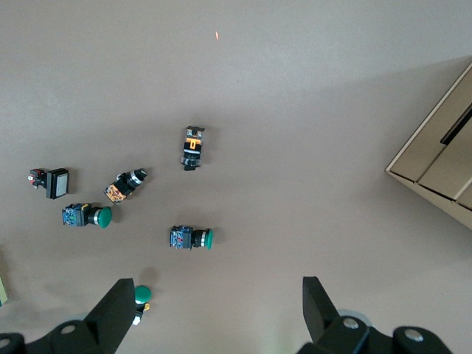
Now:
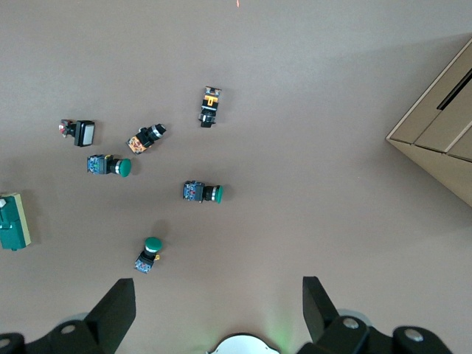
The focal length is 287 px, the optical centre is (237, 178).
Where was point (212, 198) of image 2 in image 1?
[201, 245]
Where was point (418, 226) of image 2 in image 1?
[423, 257]
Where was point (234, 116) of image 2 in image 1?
[220, 156]
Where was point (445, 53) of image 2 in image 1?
[445, 78]
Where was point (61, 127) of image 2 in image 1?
[31, 178]
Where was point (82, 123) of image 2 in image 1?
[53, 174]
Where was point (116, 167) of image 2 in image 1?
[95, 218]
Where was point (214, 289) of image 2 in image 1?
[210, 334]
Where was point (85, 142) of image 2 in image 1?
[58, 194]
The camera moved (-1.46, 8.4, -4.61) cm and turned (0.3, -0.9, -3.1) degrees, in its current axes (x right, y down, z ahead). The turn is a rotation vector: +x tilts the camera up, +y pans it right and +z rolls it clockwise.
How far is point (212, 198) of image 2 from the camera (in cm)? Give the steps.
Match in image 1: (201, 245)
Lens distortion: small
With the camera's turn undone = (201, 245) rotated by (-0.3, 0.9, 3.1) degrees = (202, 245)
Disparity in y = 245 − 198 = 47 px
Pixels from centre = 245 − 178 = 67 px
Depth = (focal length × move down − pixels from centre × move ahead) ÷ disparity = (287 × 8.4 − 67 × (-4.61)) ÷ 47 = (2410.8 − (-308.87)) ÷ 47 = 2719.67 ÷ 47 = 57.9 cm
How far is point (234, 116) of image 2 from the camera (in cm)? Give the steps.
Match in image 1: (220, 156)
Lens distortion: small
With the camera's turn undone = (220, 156) rotated by (-0.3, 0.9, 3.1) degrees = (226, 157)
Disparity in y = 157 − 116 = 41 px
Pixels from centre = 157 − 178 = -21 px
Depth = (focal length × move down − pixels from centre × move ahead) ÷ disparity = (287 × 8.4 − (-21) × (-4.61)) ÷ 41 = (2410.8 − 96.81) ÷ 41 = 2313.99 ÷ 41 = 56.4 cm
